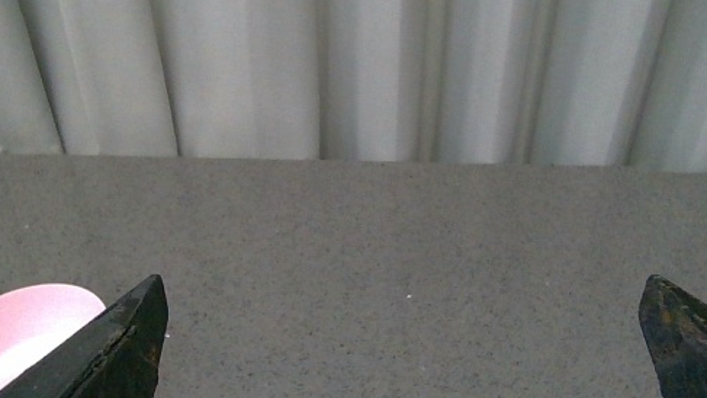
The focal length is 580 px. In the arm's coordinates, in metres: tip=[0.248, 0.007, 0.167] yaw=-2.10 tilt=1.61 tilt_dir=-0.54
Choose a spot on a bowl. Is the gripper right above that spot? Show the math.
Bowl: at (13, 330)
Where the gripper would land: below the picture
Offset right in the picture: about -0.269 m
Offset up in the picture: about 0.253 m
Picture right, in the arm's axes = (cos(yaw), sin(yaw)) = (cos(-2.10), sin(-2.10)) = (-0.505, -0.863)
Picture up, in the arm's axes = (-sin(yaw), cos(yaw)) = (0.863, -0.505)
Move = offset right * picture right + offset up * picture up = -0.269 * (-0.505, -0.863) + 0.253 * (0.863, -0.505) = (0.354, 0.104) m
Target = tip + move = (0.248, 0.007) + (0.354, 0.104) = (0.602, 0.111) m
Length of the move = sqrt(0.354^2 + 0.104^2) = 0.369 m
Lined up (within 0.02 m)? 0.369 >= 0.02, so no
